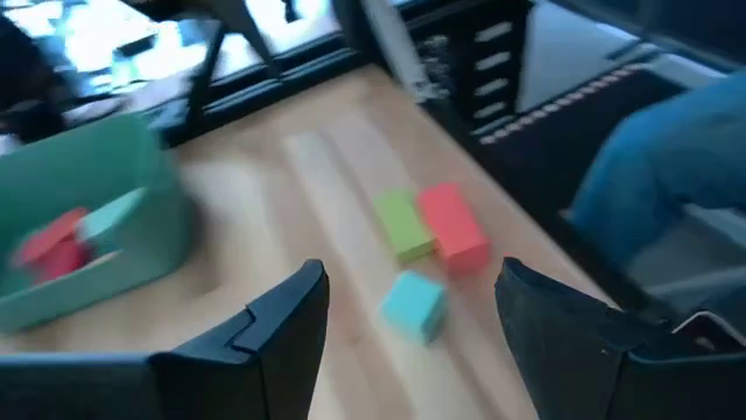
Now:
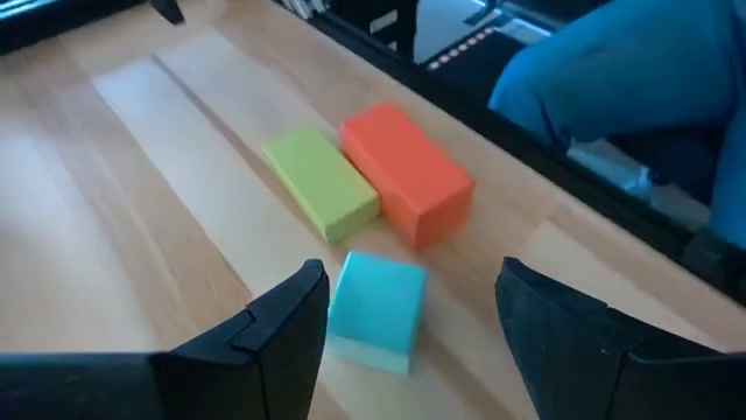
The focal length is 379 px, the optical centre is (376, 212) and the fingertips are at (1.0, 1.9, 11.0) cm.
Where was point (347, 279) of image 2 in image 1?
[397, 286]
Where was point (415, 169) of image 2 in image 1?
[454, 229]
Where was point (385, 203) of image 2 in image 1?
[435, 245]
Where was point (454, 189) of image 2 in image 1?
[474, 245]
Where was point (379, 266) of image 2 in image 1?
[418, 282]
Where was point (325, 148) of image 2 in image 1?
[407, 206]
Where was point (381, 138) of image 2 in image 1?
[439, 206]
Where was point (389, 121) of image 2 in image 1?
[447, 197]
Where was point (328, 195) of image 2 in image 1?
[402, 235]
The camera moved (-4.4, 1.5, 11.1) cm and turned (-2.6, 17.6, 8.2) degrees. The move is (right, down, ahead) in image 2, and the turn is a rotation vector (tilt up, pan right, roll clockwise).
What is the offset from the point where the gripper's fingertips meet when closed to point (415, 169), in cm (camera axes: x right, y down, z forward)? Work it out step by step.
In image 1: (454, 229)
Lens distortion: small
With the camera's turn undone = (454, 229) rotated by (2.6, -17.6, -8.2) degrees = (337, 209)
Disparity in x = 337 - 415 = -78 px
Pixels from centre = 337 - 376 = -39 px
Depth = (focal length * move right - pixels from centre * move ahead) / disparity = (379 * (-4.4) - (-39) * 11.1) / (-78) = (-1667.6 - (-432.9)) / (-78) = -1234.7 / (-78) = 15.8 cm
Right of the camera = (x - centre x) * depth / focal length = (415 - 376) * 15.8 / 379 = 1.6 cm
Down from the camera = (y - centre y) * depth / focal length = (169 - 212) * 15.8 / 379 = -1.8 cm
Offset = (right, down, depth) - fingertips = (1.6, -1.8, 15.8) - (1.0, 1.9, 11.0) = (0.6, -3.7, 4.8) cm
Would closing now pinch that exact spot? no
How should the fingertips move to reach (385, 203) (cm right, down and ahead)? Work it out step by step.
In image 1: (435, 245)
Lens distortion: small
With the camera's turn undone = (435, 245) rotated by (2.6, -17.6, -8.2) degrees = (321, 227)
Disparity in x = 321 - 385 = -64 px
Pixels from centre = 321 - 376 = -55 px
Depth = (focal length * move right - pixels from centre * move ahead) / disparity = (379 * (-4.4) - (-55) * 11.1) / (-64) = (-1667.6 - (-610.5)) / (-64) = -1057.1 / (-64) = 16.5 cm
Right of the camera = (x - centre x) * depth / focal length = (385 - 376) * 16.5 / 379 = 0.4 cm
Down from the camera = (y - centre y) * depth / focal length = (203 - 212) * 16.5 / 379 = -0.4 cm
Offset = (right, down, depth) - fingertips = (0.4, -0.4, 16.5) - (1.0, 1.9, 11.0) = (-0.6, -2.3, 5.5) cm
Would closing now pinch that exact spot? no
